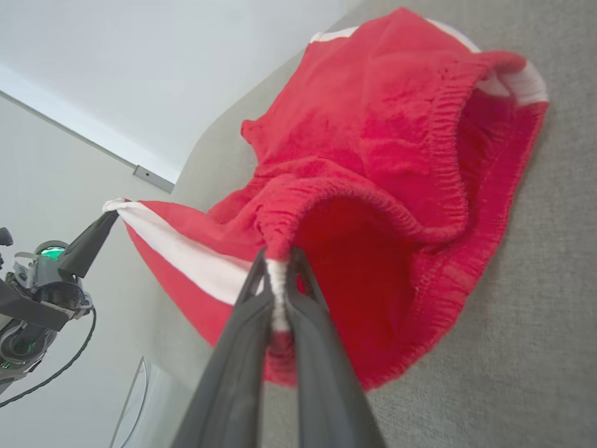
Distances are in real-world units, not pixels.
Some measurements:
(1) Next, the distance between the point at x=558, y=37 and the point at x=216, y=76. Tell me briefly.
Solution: Estimated: 0.696 m.
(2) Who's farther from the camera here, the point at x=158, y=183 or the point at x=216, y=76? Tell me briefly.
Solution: The point at x=158, y=183 lies farther out.
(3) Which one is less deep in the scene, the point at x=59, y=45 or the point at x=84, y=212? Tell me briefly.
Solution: I'd say the point at x=59, y=45.
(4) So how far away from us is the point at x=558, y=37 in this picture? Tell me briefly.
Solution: The camera is 0.173 m from the point at x=558, y=37.
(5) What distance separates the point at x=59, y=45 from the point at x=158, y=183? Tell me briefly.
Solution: Just about 0.508 m.
